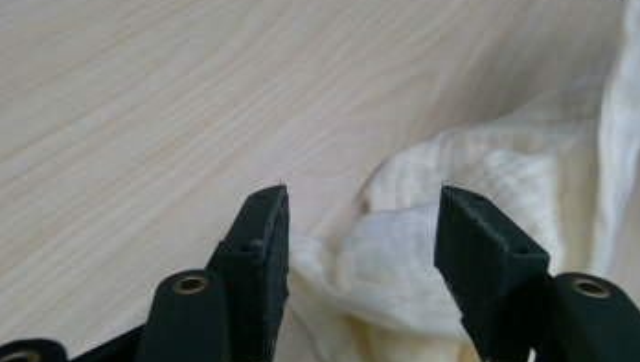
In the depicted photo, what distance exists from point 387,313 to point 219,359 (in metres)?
0.093

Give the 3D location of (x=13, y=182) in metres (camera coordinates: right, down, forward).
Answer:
(-0.145, 0.001, 0.191)

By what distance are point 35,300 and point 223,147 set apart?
10.5 centimetres

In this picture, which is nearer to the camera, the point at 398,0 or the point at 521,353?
the point at 521,353

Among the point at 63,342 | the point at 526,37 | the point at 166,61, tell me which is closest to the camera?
the point at 63,342

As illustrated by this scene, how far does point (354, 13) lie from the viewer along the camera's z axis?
11.59 inches

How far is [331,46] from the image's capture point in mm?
270

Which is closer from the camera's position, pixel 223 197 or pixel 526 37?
pixel 223 197

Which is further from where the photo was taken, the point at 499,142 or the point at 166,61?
the point at 166,61

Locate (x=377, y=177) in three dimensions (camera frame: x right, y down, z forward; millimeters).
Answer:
(30, -2, 208)

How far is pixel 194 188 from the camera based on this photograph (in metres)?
0.198

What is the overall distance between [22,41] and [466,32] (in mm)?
293

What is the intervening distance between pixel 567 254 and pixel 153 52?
0.251m

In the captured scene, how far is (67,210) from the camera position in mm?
185

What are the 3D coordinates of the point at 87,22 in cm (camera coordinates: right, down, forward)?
(-15.0, -10.2, 26.3)

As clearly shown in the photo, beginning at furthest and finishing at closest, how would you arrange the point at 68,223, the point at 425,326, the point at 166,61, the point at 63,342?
the point at 166,61, the point at 68,223, the point at 63,342, the point at 425,326

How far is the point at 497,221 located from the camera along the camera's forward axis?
0.262 ft

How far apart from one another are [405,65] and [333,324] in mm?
178

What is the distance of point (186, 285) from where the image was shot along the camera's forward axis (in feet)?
0.227

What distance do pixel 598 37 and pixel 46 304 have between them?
39.6cm

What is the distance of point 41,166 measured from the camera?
0.197 meters

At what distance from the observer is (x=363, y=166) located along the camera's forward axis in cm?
21.5

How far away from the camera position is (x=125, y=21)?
0.268 metres
